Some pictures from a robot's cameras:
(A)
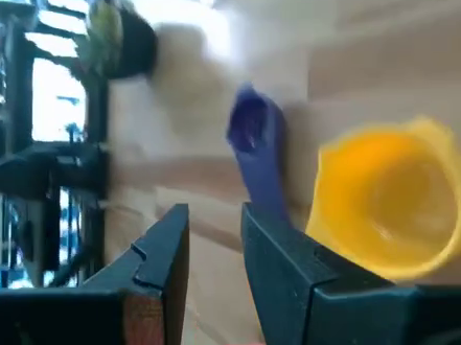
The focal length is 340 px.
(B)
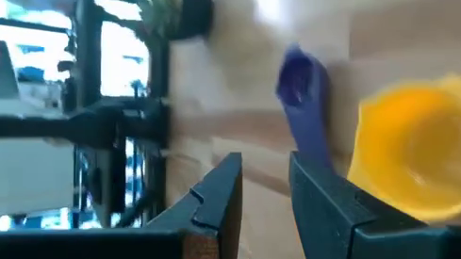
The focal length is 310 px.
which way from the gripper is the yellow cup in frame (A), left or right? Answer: right
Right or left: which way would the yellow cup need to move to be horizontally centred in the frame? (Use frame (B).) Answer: left
